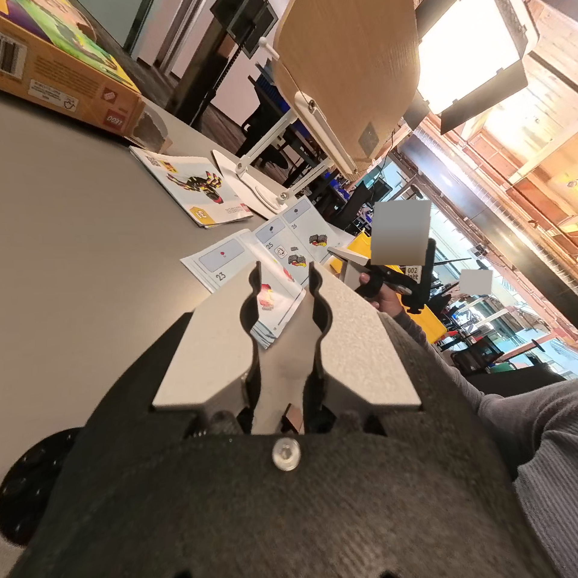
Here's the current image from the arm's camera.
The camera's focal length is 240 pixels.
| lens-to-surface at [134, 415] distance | 6.0 centimeters. |
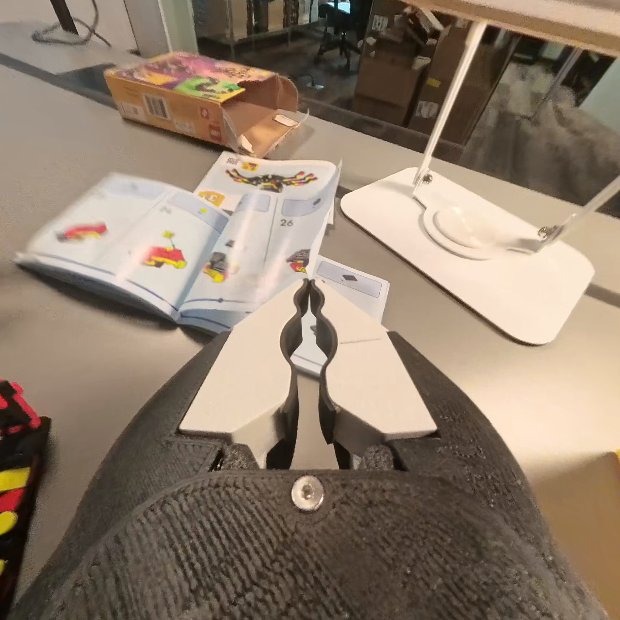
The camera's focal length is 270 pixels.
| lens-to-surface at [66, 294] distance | 19.1 centimeters. |
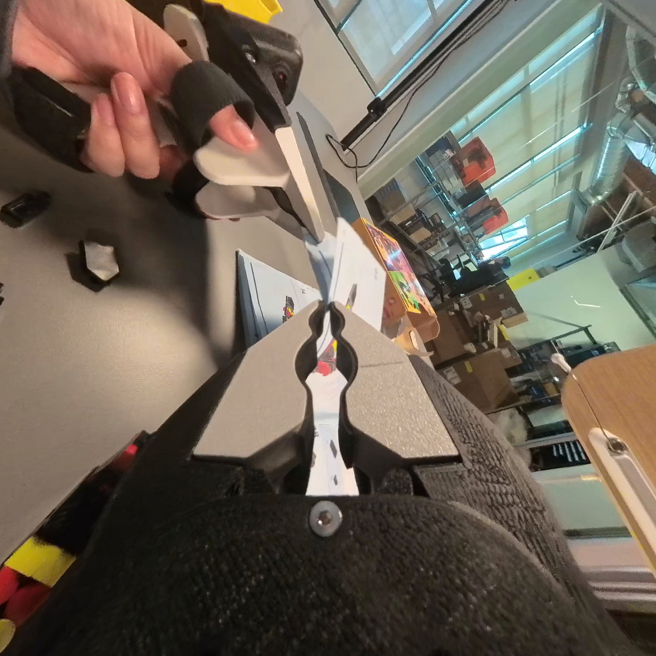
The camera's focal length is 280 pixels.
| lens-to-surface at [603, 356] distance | 26.7 centimeters. |
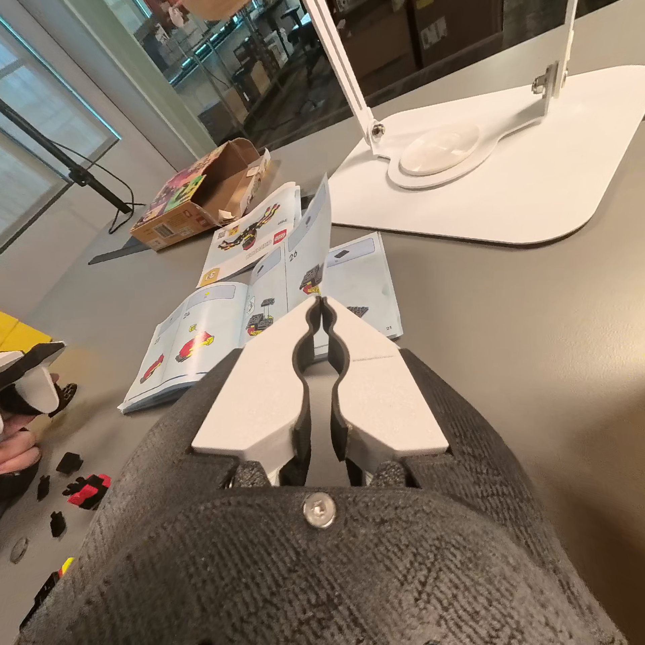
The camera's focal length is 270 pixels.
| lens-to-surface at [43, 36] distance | 224.7 centimeters. |
